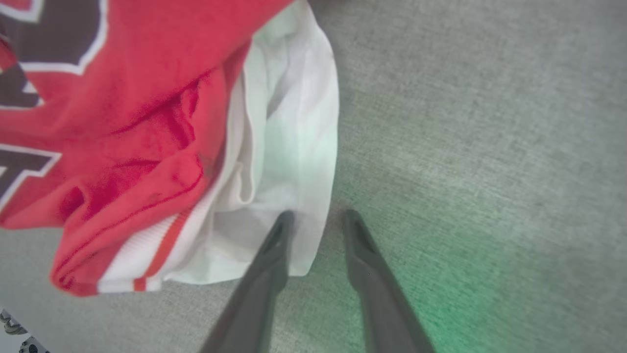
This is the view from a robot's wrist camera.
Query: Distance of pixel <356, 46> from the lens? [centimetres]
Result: About 9.8 centimetres from the camera.
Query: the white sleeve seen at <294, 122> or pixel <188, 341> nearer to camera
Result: Should be the white sleeve seen at <294, 122>.
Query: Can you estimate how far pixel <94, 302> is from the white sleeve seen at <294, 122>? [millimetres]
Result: ~147 millimetres
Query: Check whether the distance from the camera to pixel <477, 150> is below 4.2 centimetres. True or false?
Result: False
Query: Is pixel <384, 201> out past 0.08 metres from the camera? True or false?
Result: True
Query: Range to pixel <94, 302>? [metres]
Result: Depth: 0.126 metres.
